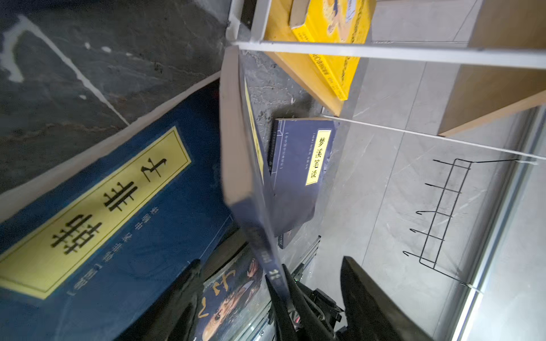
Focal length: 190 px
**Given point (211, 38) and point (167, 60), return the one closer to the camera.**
point (167, 60)

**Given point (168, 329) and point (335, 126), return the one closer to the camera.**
point (168, 329)

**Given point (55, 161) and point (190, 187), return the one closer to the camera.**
point (55, 161)

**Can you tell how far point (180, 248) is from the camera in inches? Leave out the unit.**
5.9

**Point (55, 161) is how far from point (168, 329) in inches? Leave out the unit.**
3.6

